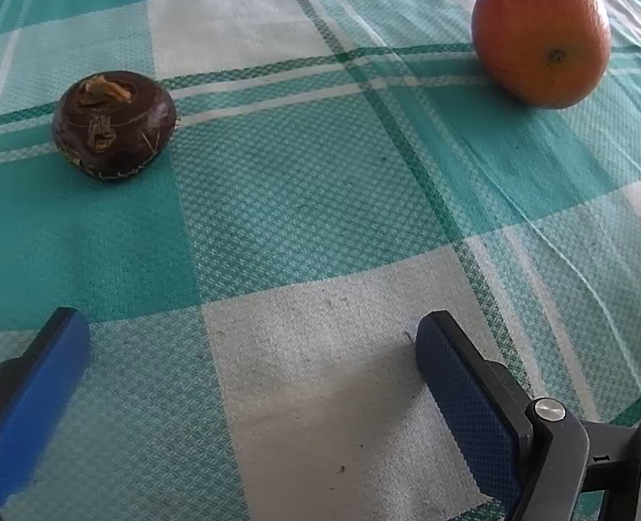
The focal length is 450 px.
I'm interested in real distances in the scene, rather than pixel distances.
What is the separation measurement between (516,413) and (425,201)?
0.084m

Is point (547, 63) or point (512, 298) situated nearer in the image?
point (512, 298)

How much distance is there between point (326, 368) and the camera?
0.115m

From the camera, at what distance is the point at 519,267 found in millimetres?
138

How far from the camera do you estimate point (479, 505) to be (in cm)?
10.1

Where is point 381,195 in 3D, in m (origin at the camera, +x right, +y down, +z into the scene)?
(0.020, -0.021, 0.146)

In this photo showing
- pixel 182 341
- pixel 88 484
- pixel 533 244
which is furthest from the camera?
pixel 533 244

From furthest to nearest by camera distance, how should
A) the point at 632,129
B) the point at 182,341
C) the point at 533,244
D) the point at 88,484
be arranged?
the point at 632,129, the point at 533,244, the point at 182,341, the point at 88,484

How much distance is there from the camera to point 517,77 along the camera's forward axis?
0.535 feet

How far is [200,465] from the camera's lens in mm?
99

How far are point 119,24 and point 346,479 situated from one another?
214 mm

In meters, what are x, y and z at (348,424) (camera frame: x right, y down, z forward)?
(0.008, 0.042, 0.109)

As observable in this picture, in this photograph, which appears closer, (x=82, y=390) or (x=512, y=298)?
(x=82, y=390)

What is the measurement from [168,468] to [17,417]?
41mm

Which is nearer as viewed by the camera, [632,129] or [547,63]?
[547,63]

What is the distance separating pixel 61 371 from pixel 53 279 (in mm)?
38

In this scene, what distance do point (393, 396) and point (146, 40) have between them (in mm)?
179

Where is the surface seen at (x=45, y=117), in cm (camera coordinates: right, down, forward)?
(-10.8, -5.4, 14.6)

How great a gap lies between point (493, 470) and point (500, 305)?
6.4cm

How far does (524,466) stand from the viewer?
0.069 meters

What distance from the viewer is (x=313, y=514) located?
97mm

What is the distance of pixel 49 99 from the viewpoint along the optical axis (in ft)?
0.494

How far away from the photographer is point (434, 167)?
154 mm
